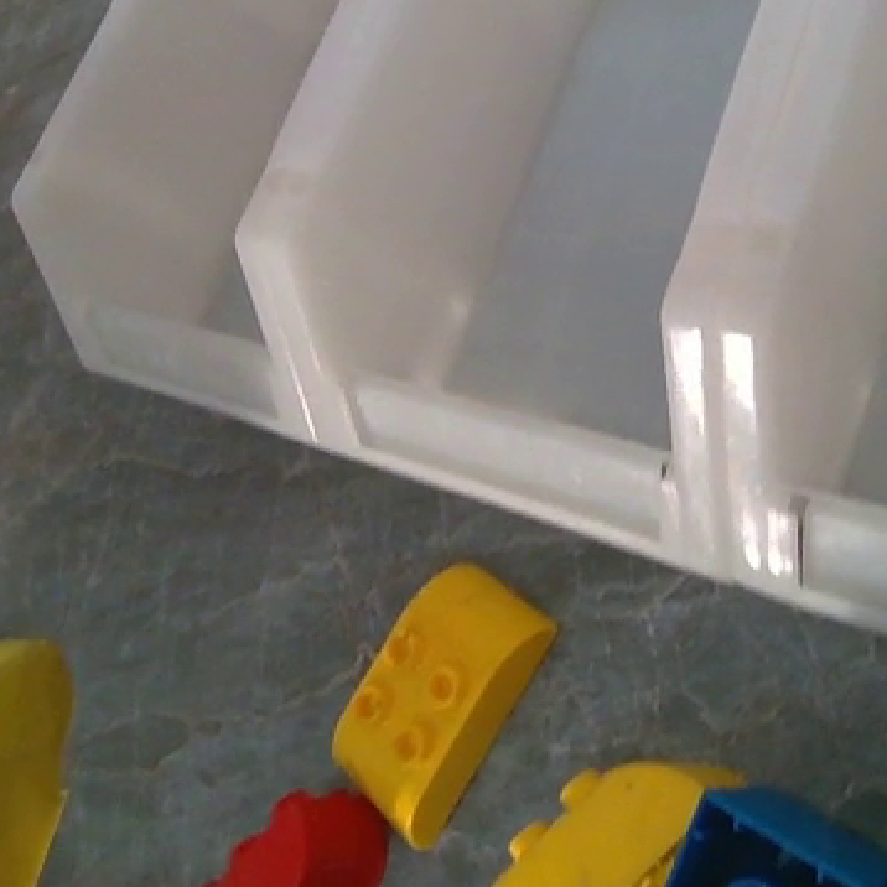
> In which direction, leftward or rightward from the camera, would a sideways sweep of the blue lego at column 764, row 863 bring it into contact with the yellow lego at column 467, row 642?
Leftward
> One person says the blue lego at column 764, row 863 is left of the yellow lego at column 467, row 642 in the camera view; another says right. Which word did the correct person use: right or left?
Right
